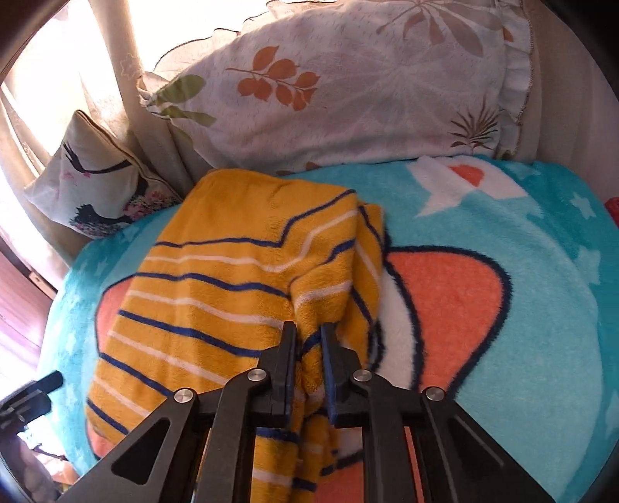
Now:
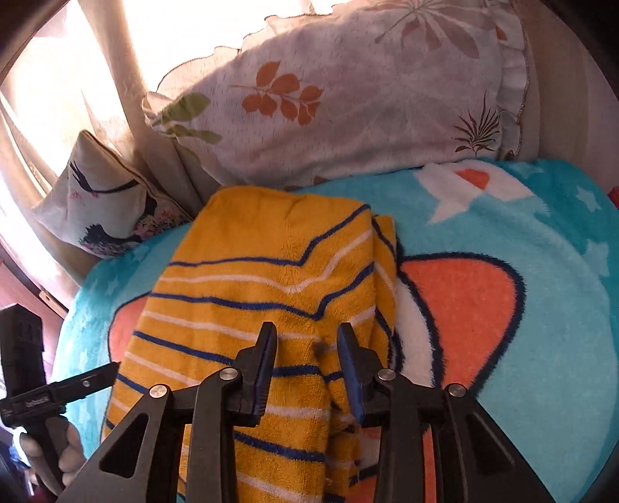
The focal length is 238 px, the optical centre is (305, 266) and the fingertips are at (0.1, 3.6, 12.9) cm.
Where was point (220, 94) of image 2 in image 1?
[216, 76]
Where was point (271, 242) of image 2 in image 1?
[254, 223]
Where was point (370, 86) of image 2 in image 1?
[368, 76]
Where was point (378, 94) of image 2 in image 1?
[376, 84]
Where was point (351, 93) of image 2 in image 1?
[349, 82]
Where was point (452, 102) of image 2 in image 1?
[451, 97]
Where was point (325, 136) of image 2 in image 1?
[319, 122]
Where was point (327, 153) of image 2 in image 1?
[321, 140]
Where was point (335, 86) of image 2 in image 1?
[332, 74]
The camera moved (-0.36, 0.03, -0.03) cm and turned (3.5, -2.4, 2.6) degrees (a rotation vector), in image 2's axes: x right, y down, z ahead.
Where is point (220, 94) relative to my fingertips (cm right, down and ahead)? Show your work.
Same point in image 1: (216, 76)
Lens distortion: too large to triangulate
Depth ≈ 19.4 cm
Right of the camera ≈ -9.2 cm
Down from the camera ≈ -18.6 cm
From the fingertips = (right, down, depth) - fingertips = (-9.2, -18.6, 19.4) - (0.1, 3.6, 12.9) = (-9.3, -22.2, 6.5) cm
Between the fingers? no
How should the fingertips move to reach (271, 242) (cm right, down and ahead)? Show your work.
Same point in image 1: (254, 223)
Lens distortion: small
Corrected for the turn = (254, 223) rotated by (-3.5, 2.4, -2.6) degrees = (263, 240)
Disparity in x = 263 - 271 = -8 px, too small to triangulate
Depth ≈ 19.9 cm
Right of the camera ≈ -3.0 cm
Down from the camera ≈ -2.1 cm
From the fingertips = (right, down, depth) - fingertips = (-3.0, -2.1, 19.9) - (0.1, 3.6, 12.9) = (-3.1, -5.7, 7.0) cm
Between the fingers? no
